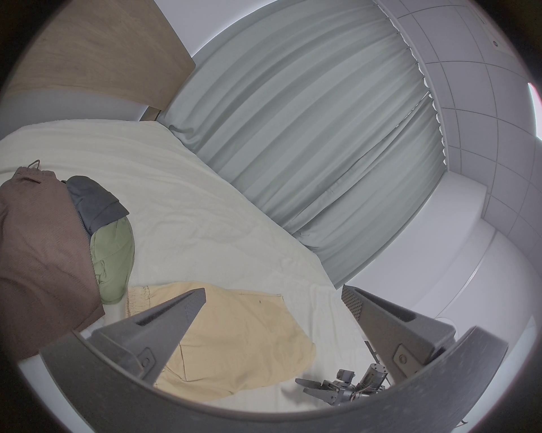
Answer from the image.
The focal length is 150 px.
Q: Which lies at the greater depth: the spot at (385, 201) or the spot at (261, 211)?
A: The spot at (385, 201), it's more distant.
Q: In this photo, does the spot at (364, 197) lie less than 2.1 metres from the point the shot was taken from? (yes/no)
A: yes
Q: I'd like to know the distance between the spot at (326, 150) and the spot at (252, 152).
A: That's roughly 0.60 metres.
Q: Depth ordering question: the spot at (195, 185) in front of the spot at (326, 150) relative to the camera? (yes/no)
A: yes
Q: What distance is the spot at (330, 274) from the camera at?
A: 1.82 metres from the camera.
